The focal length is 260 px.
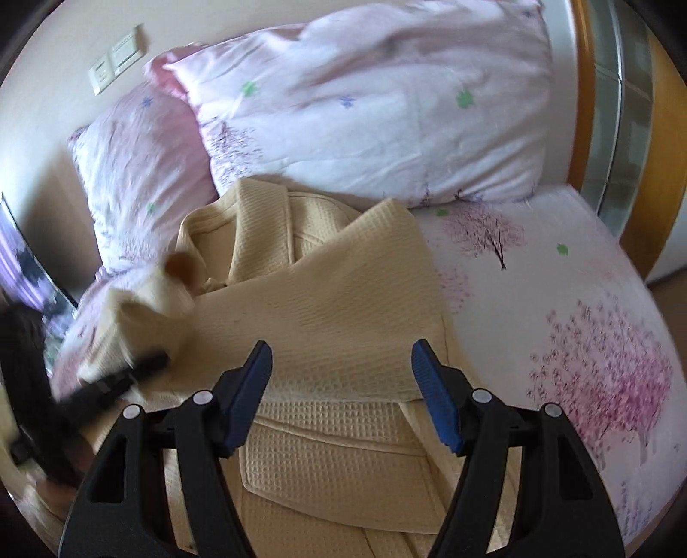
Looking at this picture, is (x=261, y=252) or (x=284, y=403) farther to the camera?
(x=261, y=252)

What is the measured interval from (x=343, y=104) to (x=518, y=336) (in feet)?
0.99

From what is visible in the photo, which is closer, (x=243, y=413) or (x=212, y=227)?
(x=243, y=413)

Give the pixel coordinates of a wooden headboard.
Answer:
(584,107)

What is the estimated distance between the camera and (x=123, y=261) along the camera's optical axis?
429 mm

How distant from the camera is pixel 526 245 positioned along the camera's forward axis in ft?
0.96

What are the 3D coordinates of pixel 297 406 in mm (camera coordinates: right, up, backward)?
(-40, -107, -207)

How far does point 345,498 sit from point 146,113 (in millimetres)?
573

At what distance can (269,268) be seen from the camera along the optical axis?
11.82 inches

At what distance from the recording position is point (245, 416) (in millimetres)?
77

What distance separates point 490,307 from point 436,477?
0.17 meters

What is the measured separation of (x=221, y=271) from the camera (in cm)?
33.3

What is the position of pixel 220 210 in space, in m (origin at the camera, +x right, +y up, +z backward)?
(-0.200, 0.113, -0.382)

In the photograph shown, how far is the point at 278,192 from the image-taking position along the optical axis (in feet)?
1.04

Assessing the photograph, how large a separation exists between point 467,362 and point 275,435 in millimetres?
166

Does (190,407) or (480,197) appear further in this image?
(480,197)

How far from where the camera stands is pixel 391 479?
0.15 metres

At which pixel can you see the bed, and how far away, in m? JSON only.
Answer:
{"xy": [558, 275], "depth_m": 0.248}

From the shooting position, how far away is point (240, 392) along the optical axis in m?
0.08
